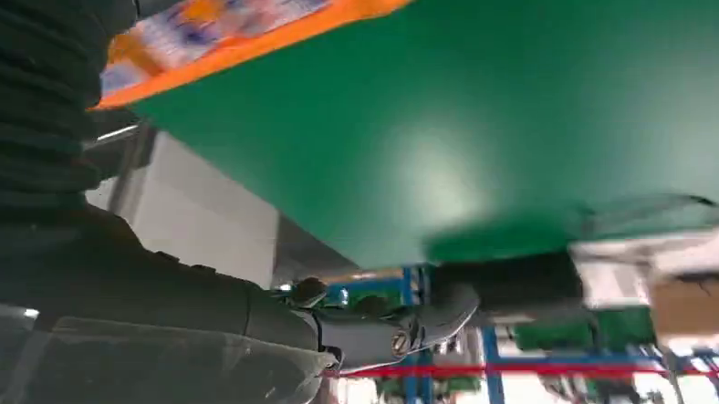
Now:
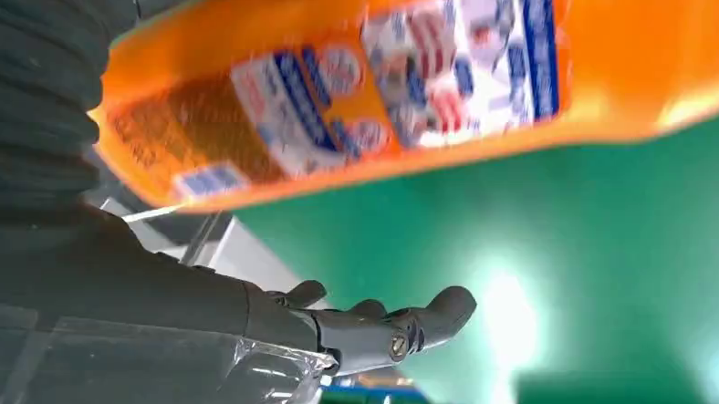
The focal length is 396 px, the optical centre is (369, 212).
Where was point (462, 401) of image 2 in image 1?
[389, 261]
